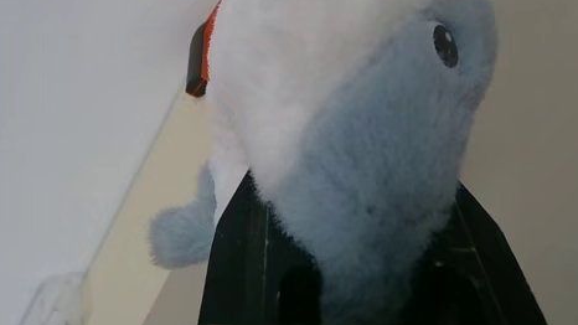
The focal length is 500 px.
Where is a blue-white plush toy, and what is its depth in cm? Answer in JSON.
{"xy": [352, 52], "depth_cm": 6.5}
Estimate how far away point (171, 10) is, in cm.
58.4
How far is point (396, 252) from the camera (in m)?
0.063
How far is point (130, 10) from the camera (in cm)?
56.0
